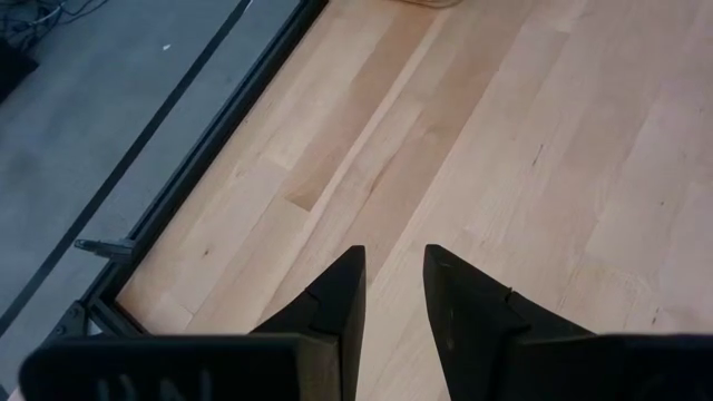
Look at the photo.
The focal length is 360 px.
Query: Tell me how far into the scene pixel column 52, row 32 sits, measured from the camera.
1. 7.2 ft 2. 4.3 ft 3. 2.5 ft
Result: 1.
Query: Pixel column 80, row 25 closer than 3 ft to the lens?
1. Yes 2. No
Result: 2.
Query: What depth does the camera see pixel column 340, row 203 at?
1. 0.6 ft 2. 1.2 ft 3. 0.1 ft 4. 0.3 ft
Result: 2.
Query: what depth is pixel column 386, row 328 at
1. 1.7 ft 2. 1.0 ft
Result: 2.
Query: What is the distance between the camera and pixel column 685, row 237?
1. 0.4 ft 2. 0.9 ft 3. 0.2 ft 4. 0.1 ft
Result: 2.
